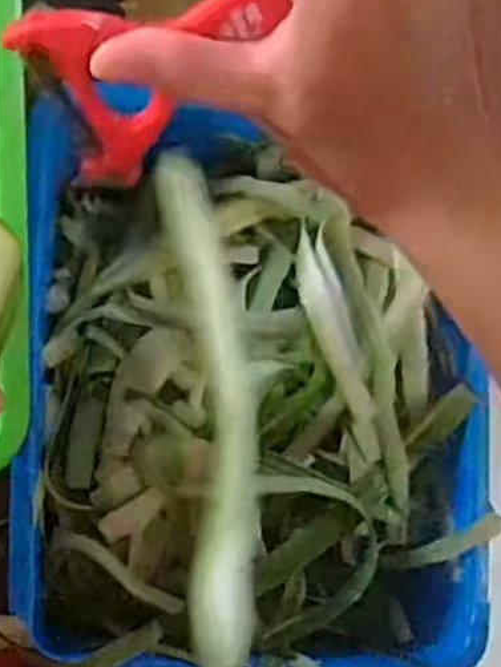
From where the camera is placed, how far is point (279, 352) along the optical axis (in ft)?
1.452

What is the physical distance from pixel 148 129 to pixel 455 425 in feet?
0.743

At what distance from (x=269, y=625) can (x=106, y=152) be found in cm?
24.0

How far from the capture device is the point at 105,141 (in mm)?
333

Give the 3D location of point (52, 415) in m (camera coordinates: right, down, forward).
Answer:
(-0.101, 0.042, 0.428)

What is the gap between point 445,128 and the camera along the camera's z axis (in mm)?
298

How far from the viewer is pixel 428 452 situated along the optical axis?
0.456 meters

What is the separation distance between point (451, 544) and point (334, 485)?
6.9 centimetres

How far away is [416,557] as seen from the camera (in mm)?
448

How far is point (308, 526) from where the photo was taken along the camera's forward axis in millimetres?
433

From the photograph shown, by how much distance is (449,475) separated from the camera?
17.94 inches

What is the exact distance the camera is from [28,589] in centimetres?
38.0

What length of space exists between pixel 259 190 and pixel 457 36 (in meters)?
0.200

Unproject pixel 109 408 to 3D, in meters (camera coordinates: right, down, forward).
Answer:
(-0.071, 0.038, 0.426)

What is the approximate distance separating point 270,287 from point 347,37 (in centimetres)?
18.5

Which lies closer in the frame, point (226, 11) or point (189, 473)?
point (226, 11)

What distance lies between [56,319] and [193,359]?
77mm

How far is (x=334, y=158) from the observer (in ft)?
0.990

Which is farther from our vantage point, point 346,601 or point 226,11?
point 346,601

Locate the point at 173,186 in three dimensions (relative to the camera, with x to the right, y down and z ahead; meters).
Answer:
(-0.028, -0.050, 0.304)
